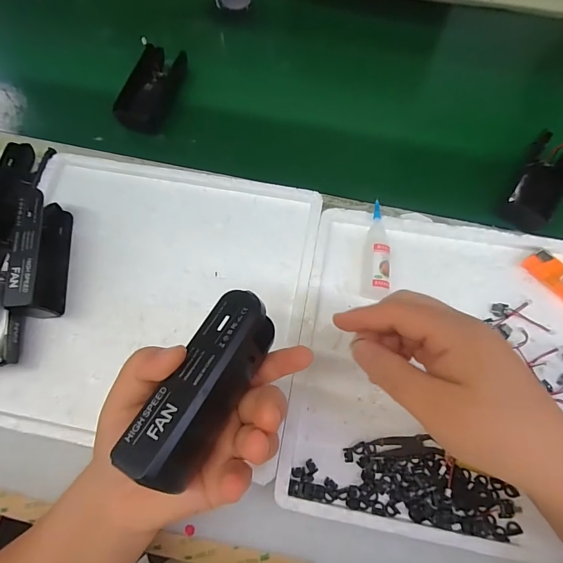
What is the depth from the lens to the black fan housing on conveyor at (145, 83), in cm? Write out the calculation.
Edge pixels: (182, 50), (139, 132)
Actual size parallel to the image plane ~ 10.6 cm
Apparent size = sqrt((182 - 139)**2 + (132 - 50)**2) = 93 px
Focal length ~ 360 px
Depth = focal length * actual size / apparent size = 360 * 10.6 / 93 = 41.0 cm
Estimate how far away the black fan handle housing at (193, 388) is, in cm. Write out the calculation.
Edge pixels: (263, 302), (135, 482)
Actual size parallel to the image plane ~ 11.9 cm
Apparent size = sqrt((263 - 135)**2 + (482 - 302)**2) = 221 px
Depth = focal length * actual size / apparent size = 360 * 11.9 / 221 = 19.4 cm
